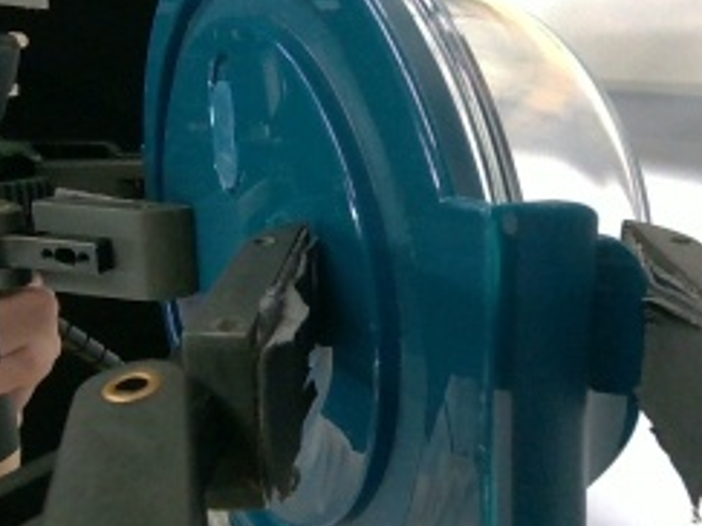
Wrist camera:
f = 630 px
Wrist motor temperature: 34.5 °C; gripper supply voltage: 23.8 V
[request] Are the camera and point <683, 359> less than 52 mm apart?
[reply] no
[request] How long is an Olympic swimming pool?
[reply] 50 metres.
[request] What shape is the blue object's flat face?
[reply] Round, with a raised rim.
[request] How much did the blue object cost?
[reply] The photo can't show what it cost, so I can't tell.
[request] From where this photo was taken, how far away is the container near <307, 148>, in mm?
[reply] The container near <307, 148> has a depth from the camera of 103 mm.
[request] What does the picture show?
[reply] A close-up of dark gripper fingers with torn grey covering around a glossy blue and clear object, with part of a hand at the left edge.
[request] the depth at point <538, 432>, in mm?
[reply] As far as I can tell, point <538, 432> is 77 mm from the camera.
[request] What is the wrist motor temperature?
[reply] The wrist motor temperature is 34.5 °C.
